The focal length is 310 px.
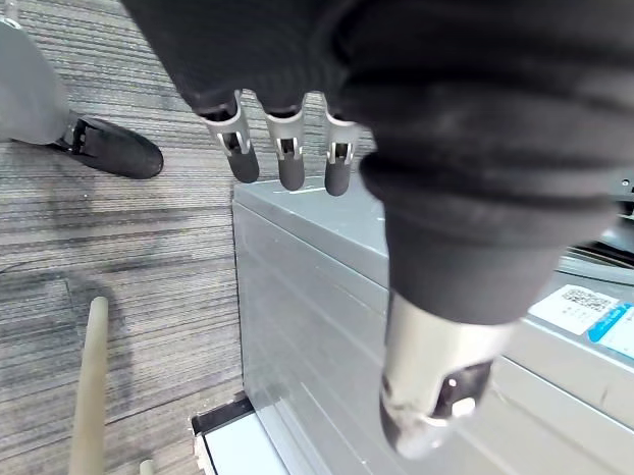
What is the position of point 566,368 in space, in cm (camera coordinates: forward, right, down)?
(13.1, 10.9, 5.7)

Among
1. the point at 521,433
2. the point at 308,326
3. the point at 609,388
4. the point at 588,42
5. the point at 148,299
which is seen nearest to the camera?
the point at 588,42

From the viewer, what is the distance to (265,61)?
0.059 m

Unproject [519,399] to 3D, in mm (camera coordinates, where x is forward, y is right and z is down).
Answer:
(149, 101, 80)

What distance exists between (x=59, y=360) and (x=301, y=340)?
428mm

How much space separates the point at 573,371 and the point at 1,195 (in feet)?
2.076

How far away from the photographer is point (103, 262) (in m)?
0.507

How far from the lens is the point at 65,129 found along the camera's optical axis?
0.404 m

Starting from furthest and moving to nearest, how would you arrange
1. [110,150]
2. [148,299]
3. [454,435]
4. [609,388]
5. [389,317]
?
1. [148,299]
2. [110,150]
3. [454,435]
4. [609,388]
5. [389,317]

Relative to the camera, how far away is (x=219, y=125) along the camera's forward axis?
114 millimetres

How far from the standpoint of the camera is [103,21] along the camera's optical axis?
43.9 cm

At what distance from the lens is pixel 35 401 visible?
1.630ft

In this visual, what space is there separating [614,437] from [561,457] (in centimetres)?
2.8

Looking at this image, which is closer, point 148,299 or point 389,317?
point 389,317

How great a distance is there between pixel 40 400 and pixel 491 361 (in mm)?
701

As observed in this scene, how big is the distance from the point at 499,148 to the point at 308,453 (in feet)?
1.622

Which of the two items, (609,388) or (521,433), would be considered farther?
(521,433)

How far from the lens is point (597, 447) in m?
0.122

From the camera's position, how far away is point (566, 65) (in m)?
0.035

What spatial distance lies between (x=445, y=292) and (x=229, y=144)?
115mm

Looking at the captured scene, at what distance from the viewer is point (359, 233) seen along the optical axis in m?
0.280

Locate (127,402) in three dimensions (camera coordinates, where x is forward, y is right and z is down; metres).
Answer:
(0.584, -0.360, 0.314)
